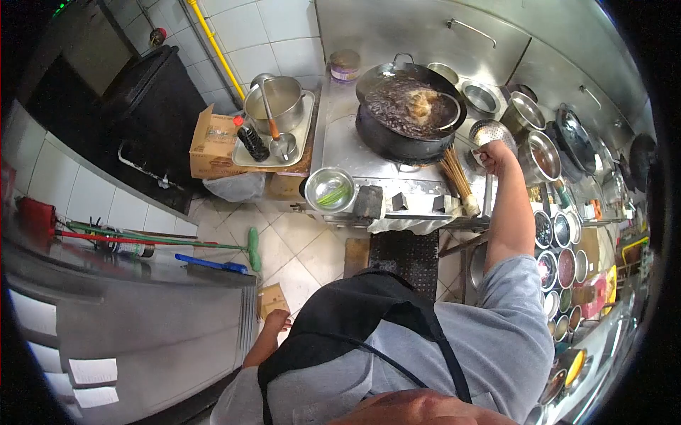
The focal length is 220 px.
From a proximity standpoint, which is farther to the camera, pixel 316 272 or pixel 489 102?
pixel 316 272

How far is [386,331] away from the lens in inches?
9.26

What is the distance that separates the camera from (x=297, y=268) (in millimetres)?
1380

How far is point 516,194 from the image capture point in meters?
0.314

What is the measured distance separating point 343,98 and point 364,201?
2.000 feet

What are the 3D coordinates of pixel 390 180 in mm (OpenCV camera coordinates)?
(232, -82, 826)

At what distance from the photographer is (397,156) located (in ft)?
2.700

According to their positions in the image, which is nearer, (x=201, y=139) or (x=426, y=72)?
(x=426, y=72)

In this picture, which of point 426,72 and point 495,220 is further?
point 426,72

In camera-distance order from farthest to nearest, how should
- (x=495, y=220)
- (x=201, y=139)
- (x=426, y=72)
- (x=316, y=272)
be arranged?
(x=316, y=272)
(x=201, y=139)
(x=426, y=72)
(x=495, y=220)

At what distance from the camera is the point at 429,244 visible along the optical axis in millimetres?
1374

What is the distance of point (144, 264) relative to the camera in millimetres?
890

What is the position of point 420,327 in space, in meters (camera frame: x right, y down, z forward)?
(0.107, 0.150, 0.212)

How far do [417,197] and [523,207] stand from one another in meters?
0.459

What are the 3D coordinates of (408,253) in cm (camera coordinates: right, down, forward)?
(51.6, 34.4, 136.6)

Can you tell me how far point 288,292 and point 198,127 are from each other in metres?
1.120

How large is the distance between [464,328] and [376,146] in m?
0.741

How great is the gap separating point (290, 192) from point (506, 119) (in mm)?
1275

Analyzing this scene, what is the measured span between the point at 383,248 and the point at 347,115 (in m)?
0.882

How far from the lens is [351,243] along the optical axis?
1.421 m

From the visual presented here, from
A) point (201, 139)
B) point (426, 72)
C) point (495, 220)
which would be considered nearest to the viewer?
point (495, 220)

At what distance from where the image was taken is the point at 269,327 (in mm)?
562

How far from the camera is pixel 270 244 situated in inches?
58.48
